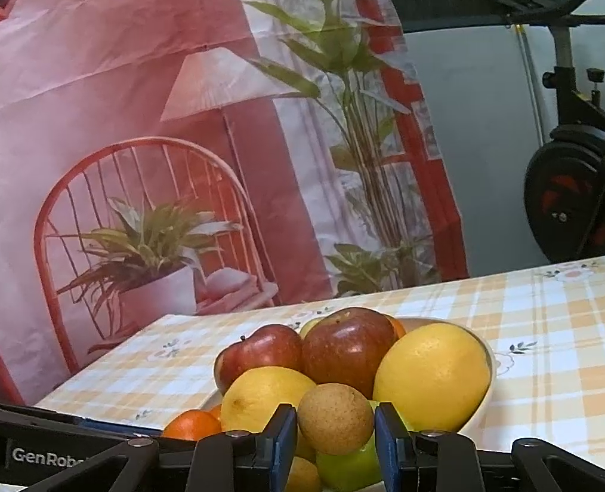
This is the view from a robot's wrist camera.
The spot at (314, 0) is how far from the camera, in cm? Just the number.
88.8
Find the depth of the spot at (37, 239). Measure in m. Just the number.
0.667
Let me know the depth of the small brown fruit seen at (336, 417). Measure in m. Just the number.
0.130
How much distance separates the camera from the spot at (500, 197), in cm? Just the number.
147.5
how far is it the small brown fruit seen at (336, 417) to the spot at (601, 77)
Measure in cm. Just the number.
124.5
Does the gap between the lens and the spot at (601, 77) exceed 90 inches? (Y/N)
N.
